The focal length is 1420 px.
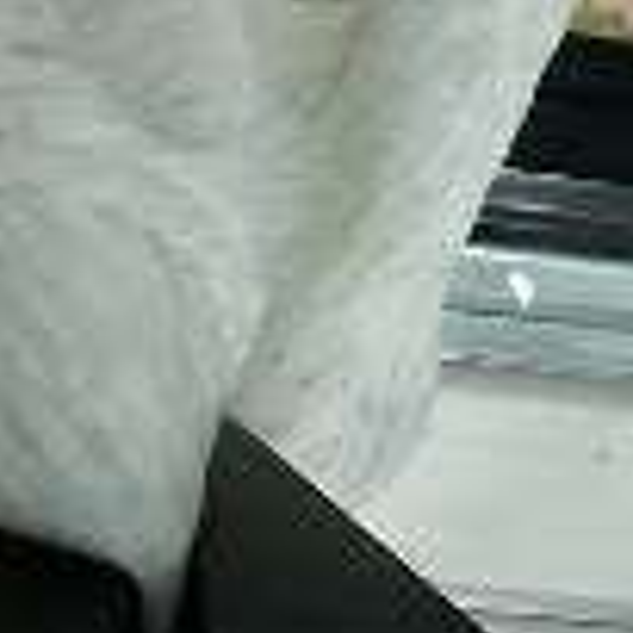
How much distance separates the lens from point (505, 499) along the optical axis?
459 mm

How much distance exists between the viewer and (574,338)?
43.4 cm

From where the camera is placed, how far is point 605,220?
1.358ft

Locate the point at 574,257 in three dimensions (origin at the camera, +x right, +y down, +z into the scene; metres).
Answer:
(0.073, -0.017, 0.419)

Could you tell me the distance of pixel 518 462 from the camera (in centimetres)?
45.2

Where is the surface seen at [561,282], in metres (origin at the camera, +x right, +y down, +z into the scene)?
(0.070, -0.010, 0.423)

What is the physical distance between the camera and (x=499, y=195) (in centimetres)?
40.5

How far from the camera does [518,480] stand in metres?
0.456

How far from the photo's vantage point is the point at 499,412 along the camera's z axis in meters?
0.442

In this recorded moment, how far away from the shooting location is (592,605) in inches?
19.20

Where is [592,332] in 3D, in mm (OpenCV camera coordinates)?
(81, 4, 434)

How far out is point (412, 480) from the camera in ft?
1.478
